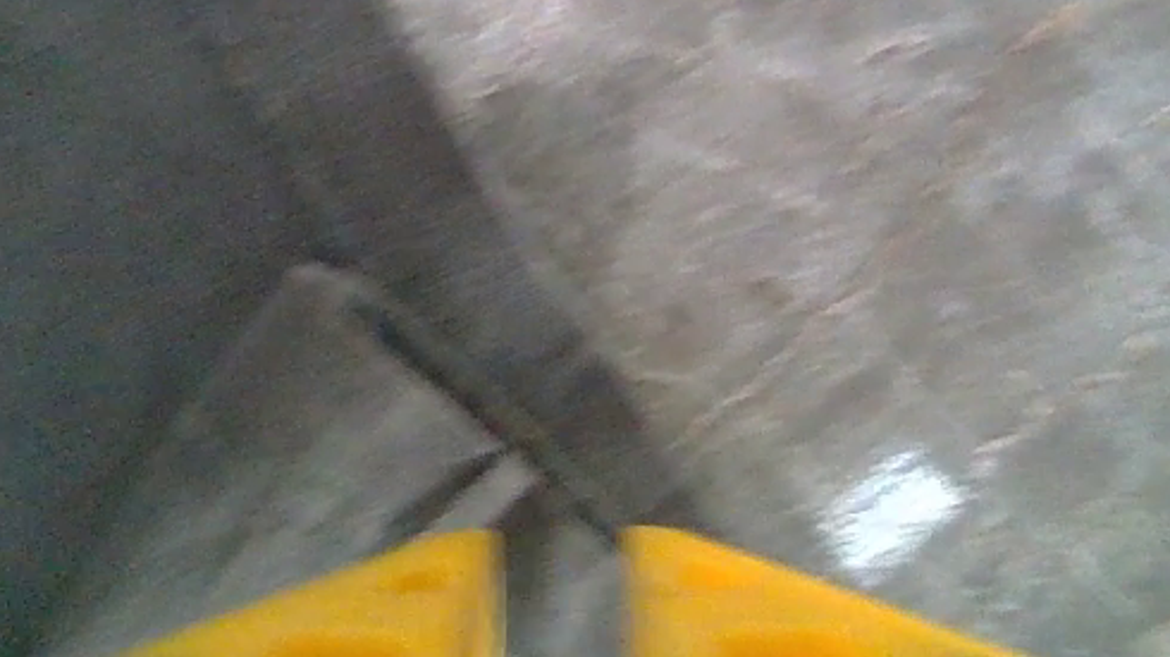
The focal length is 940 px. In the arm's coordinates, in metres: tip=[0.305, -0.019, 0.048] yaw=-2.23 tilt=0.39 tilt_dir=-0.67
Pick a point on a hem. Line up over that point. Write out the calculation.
Hem: pixel (478, 347)
Where the gripper would land: (561, 458)
Error right in the image ~ -0.011 m
Error up in the image ~ 0.016 m
Image right, in the arm's axes = (cos(yaw), sin(yaw)) = (cos(-2.23), sin(-2.23)) = (-0.612, -0.790)
Image up, in the arm's axes = (-sin(yaw), cos(yaw)) = (0.790, -0.612)
Move = error right * image right + error up * image up = -0.011 * (-0.612, -0.790) + 0.016 * (0.790, -0.612) = (0.019, -0.001) m
New position = tip + move = (0.305, -0.019) + (0.019, -0.001) = (0.324, -0.020) m
Length of the move = sqrt(0.019**2 + (-0.001)**2) = 0.019 m
Lined up already (within 0.02 m)? 0.019 < 0.02, so yes
